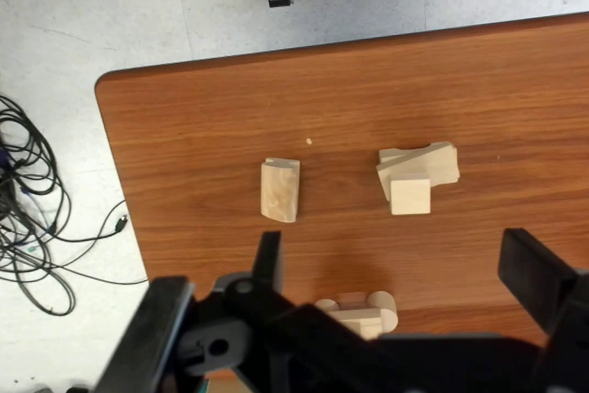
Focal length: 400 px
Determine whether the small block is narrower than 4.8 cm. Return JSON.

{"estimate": true}

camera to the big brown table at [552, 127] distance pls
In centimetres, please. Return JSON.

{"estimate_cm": 35.9}

